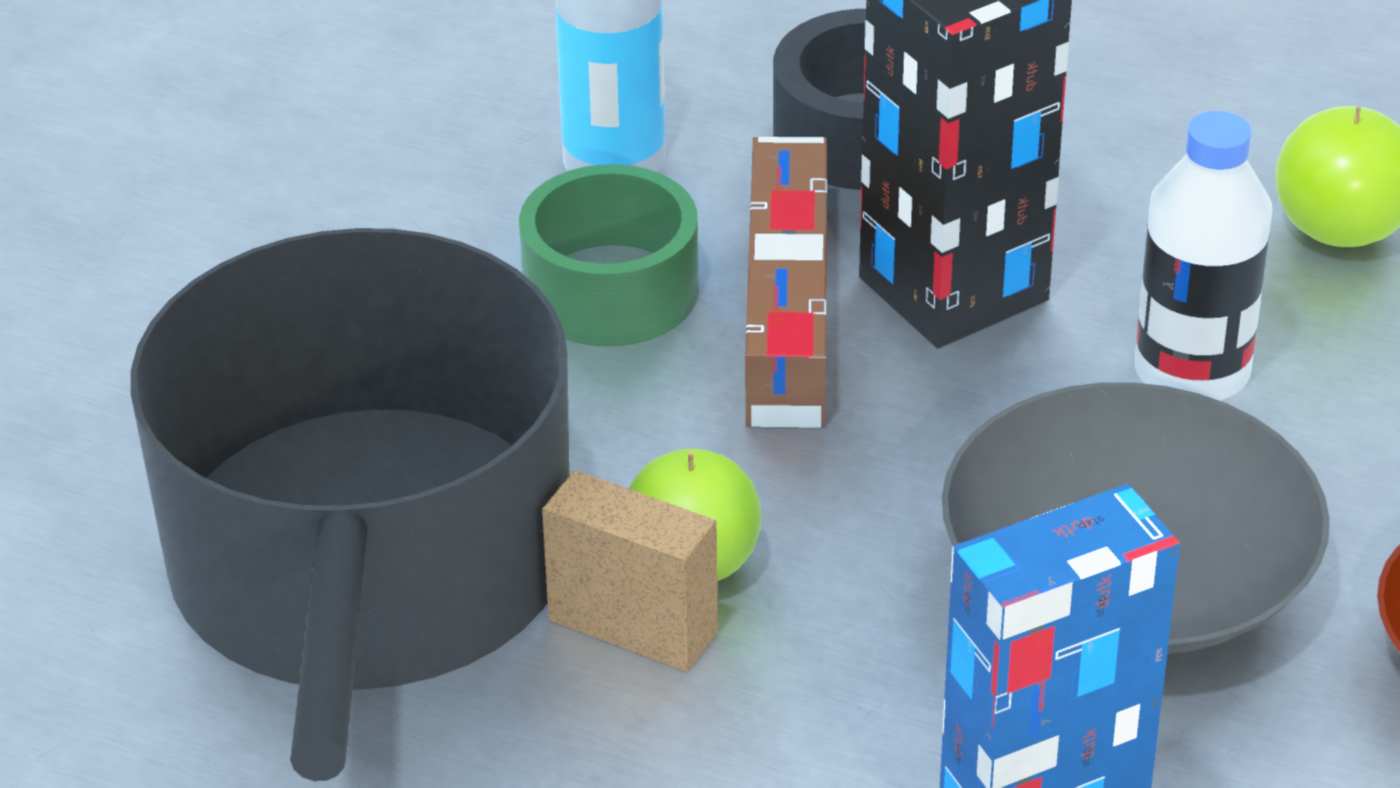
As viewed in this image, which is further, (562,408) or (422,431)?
(422,431)

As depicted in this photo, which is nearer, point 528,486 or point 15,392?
point 528,486

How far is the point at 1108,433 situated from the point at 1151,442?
0.070 feet

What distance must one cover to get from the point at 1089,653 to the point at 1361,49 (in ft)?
2.20

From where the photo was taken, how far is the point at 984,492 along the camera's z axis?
1555 millimetres

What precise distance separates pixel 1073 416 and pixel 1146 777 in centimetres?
25.1

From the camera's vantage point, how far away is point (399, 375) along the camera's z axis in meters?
1.62

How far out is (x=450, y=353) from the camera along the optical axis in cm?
160.1

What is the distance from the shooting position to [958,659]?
132.7 centimetres

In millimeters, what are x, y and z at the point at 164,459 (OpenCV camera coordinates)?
(-238, 29, 1445)

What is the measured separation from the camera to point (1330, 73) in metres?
1.85

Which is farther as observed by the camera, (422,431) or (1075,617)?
(422,431)

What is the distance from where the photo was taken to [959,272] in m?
1.65

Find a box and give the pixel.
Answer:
[787,284]

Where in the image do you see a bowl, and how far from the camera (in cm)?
(1183,473), 157.8 cm

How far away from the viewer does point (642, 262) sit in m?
1.65

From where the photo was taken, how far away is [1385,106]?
1826 millimetres

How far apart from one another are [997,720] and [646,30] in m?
0.54

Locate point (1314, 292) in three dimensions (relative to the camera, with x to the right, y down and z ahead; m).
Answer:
(0.322, -0.053, 1.702)
